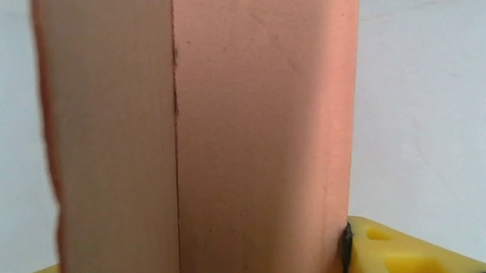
[request] Tell me whether the paper box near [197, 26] is above or below the gripper axis in the wrist view, and how far. I need it in mm.
[reply] up: 55
[request] The gripper needs to line up with the paper box; what side-to-side move does that take? I need it in mm.
[reply] left: 15
[request] Tell me how much farther the gripper must advance to line up with the paper box. I need it in mm. Number only.
[reply] 6
